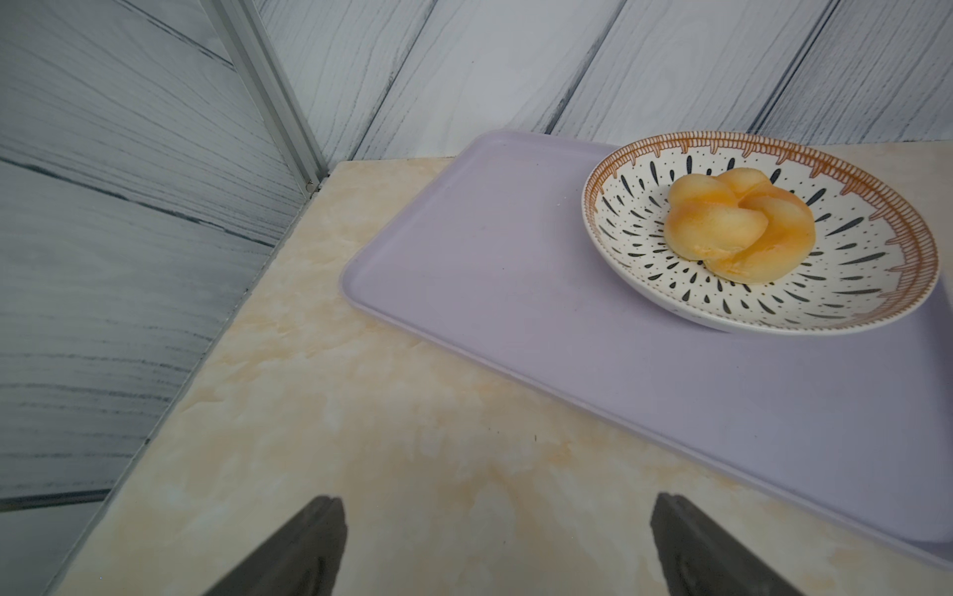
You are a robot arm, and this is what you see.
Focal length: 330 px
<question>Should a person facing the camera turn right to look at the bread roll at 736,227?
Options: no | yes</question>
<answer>no</answer>
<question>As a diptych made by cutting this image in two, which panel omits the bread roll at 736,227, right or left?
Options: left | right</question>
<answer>left</answer>
